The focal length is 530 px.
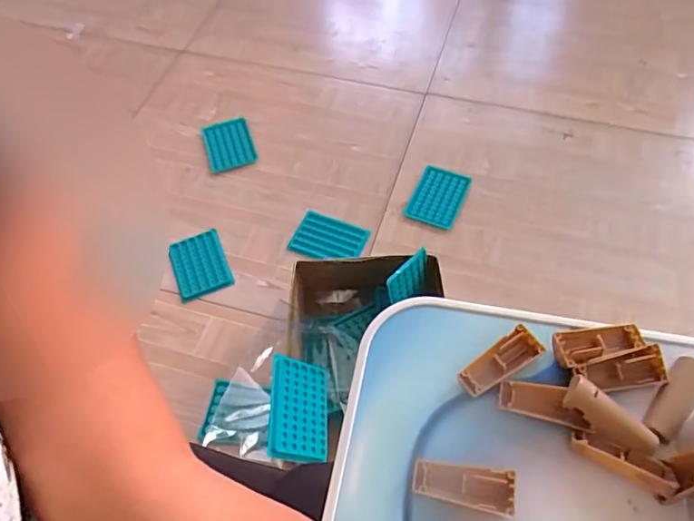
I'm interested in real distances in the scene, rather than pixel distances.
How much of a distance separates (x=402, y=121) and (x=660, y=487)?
1.025 metres

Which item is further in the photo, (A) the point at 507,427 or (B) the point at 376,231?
(B) the point at 376,231

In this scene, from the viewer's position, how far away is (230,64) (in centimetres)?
121.9

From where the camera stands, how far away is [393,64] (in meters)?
1.262

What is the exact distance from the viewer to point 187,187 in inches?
42.72

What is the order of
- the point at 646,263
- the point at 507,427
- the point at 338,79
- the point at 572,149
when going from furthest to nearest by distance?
the point at 338,79, the point at 572,149, the point at 646,263, the point at 507,427

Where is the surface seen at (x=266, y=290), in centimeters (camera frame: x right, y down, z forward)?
(-14.1, 5.4, 94.5)

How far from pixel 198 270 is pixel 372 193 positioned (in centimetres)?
35.9

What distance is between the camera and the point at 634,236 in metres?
0.972

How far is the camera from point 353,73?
1.275m

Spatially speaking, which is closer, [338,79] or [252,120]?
[252,120]

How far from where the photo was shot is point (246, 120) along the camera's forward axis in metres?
1.115

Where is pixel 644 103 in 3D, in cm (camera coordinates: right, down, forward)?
(65.5, -34.5, 112.8)

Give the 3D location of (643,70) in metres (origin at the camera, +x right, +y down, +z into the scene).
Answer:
(0.657, -0.422, 1.136)

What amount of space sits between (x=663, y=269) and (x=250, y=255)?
0.752 m

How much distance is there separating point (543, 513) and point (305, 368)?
19.95 inches

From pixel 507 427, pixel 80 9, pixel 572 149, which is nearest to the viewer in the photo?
pixel 507 427

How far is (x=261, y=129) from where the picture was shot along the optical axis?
108.6 centimetres

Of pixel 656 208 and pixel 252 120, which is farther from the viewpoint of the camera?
pixel 252 120

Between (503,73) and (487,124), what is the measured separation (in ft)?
0.843

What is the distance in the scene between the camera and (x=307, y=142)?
1.100m

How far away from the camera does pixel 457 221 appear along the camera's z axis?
3.282 feet

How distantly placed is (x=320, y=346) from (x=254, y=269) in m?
0.241
